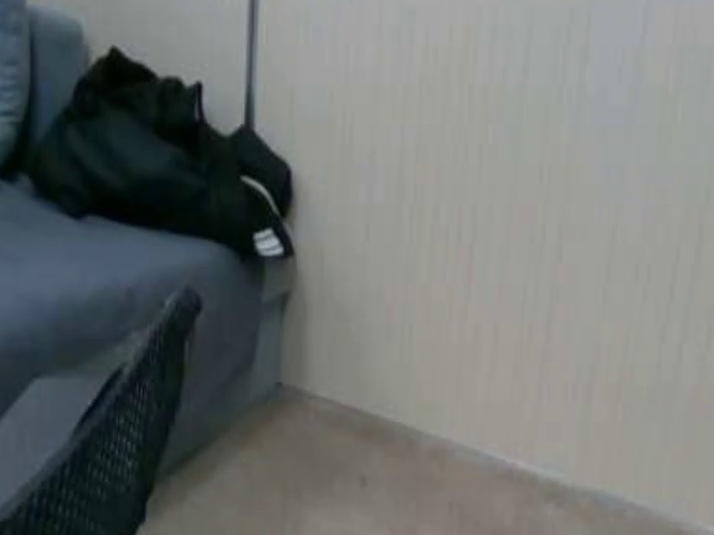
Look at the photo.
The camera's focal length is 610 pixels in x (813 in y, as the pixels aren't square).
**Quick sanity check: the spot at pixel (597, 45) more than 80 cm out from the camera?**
Yes

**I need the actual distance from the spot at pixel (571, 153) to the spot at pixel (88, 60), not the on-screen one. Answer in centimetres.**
The 3D distance between the spot at pixel (571, 153) and the spot at pixel (88, 60) comes to 109.0 cm.

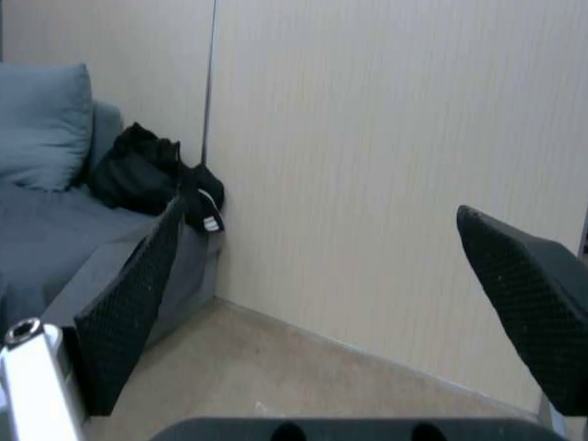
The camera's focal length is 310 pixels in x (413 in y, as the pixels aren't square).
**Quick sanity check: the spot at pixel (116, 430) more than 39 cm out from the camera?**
Yes

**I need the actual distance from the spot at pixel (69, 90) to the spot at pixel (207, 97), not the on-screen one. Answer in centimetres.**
The 3D distance between the spot at pixel (69, 90) and the spot at pixel (207, 97) comes to 50.6 cm.

